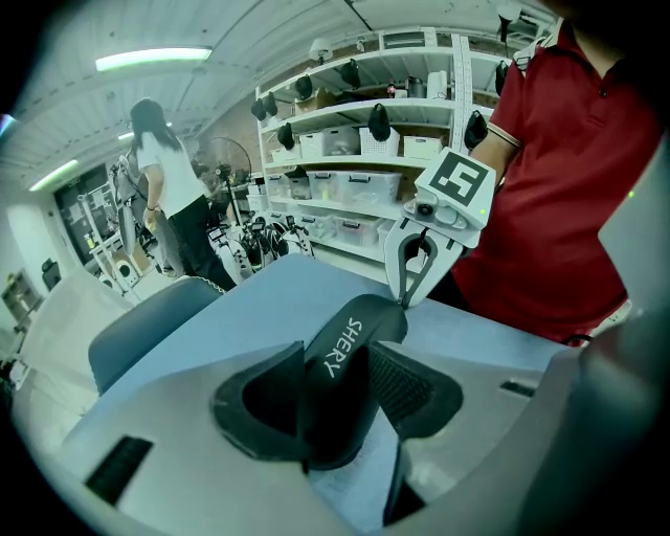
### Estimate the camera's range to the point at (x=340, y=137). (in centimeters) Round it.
115cm

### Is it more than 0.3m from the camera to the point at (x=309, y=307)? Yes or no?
No

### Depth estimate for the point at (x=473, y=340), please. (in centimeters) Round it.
15cm

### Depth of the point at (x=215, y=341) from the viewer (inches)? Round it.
6in

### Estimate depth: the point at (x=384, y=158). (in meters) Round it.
1.06m

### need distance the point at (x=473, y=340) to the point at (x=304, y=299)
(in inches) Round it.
9in

